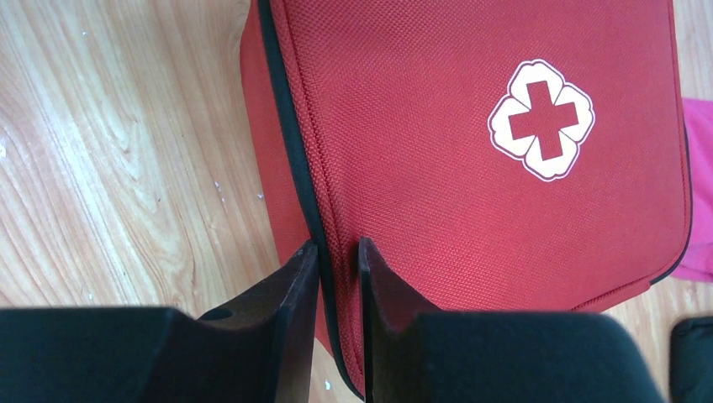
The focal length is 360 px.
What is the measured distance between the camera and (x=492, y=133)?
0.552 ft

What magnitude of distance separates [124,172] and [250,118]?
0.073 metres

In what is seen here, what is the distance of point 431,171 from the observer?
157 millimetres

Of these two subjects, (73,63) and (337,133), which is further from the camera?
(73,63)

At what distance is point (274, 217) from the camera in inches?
8.05

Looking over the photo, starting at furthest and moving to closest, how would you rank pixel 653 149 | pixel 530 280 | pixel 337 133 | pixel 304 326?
pixel 653 149 → pixel 530 280 → pixel 337 133 → pixel 304 326

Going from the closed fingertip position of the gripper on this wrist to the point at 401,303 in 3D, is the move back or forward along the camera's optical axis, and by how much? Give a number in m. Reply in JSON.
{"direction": "back", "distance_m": 0.067}

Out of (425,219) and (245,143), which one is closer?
(425,219)

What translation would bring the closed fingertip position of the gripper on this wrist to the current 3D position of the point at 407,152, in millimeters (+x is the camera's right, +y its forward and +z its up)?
(29, 4, 39)

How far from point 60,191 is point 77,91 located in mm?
52

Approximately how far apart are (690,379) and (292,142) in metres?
0.493

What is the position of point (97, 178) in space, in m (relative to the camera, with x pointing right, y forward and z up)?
(-0.134, 0.188, 0.011)

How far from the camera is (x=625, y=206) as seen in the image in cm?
20.2

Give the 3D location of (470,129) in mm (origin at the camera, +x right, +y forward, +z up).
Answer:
(53, 164, 32)

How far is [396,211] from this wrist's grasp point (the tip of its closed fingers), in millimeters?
28

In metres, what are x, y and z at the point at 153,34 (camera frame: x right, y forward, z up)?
(-0.110, 0.198, 0.091)

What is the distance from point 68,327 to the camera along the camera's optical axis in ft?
0.108

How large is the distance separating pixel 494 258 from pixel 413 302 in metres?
0.102

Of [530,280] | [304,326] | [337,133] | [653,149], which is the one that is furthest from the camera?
[653,149]

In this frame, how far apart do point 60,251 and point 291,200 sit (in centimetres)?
12.6

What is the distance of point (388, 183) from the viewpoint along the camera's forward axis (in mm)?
149

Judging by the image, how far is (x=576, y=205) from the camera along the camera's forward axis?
0.188 metres

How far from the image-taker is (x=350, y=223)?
0.467 ft

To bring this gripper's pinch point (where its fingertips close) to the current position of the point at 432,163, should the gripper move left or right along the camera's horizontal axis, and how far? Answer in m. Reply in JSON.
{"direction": "right", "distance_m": 0.040}

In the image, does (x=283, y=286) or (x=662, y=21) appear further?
(x=662, y=21)

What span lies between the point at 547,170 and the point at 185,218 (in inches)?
7.72

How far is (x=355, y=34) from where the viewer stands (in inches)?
5.64
